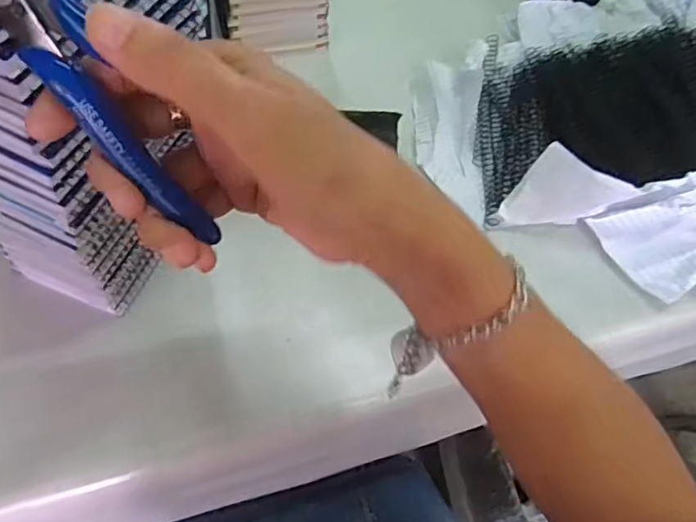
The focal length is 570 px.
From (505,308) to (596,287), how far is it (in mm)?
261

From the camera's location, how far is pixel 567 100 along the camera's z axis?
0.525m

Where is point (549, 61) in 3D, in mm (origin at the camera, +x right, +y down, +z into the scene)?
(190, -191, 540)

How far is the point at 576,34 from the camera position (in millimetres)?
550

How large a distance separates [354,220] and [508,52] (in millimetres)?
431

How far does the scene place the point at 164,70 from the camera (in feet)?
0.565

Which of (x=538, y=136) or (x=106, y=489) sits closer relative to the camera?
(x=106, y=489)

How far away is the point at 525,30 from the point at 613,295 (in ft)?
0.906

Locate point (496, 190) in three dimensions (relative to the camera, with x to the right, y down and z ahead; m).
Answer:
(0.123, -0.060, 0.482)

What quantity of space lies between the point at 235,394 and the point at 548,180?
0.902ft

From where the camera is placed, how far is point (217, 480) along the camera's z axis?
1.292 ft

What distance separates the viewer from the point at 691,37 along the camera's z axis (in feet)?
1.702

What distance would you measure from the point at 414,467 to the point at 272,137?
0.464m

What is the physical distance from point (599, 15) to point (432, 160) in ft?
0.856

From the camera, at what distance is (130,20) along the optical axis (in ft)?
0.568

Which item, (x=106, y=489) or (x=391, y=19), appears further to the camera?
(x=391, y=19)

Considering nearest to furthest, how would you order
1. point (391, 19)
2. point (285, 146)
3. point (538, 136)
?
point (285, 146) → point (538, 136) → point (391, 19)

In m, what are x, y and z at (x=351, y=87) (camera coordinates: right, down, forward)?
(0.003, -0.172, 0.549)

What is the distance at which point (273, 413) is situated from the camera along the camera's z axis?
0.409 meters

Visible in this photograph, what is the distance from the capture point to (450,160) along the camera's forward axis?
490mm

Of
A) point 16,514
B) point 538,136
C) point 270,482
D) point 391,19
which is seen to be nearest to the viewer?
point 16,514

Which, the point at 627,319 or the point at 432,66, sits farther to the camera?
the point at 432,66

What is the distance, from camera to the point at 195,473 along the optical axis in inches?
15.35
